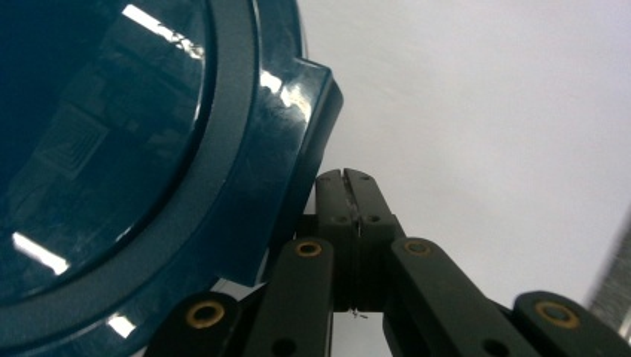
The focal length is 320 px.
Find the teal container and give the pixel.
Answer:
(112,149)

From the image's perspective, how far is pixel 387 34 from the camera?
0.534 ft

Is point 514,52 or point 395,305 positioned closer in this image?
point 395,305

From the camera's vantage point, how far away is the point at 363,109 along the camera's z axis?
160mm

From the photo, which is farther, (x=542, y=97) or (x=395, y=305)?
(x=542, y=97)

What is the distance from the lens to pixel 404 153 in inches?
6.26

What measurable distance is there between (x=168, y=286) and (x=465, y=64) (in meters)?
0.164

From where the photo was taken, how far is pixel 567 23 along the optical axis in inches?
6.58

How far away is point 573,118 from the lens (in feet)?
0.537

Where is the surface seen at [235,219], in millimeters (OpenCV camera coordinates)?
(-21, 11, 89)

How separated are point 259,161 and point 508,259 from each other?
0.139 meters

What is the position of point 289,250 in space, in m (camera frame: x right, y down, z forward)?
(-0.006, 0.016, 0.074)

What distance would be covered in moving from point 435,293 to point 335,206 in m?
0.039

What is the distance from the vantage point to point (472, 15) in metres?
0.165

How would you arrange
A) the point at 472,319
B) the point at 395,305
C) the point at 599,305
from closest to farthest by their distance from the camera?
the point at 472,319, the point at 395,305, the point at 599,305

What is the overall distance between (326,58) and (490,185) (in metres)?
0.103

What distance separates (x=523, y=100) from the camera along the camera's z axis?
163mm

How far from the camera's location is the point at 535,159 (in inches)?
6.35
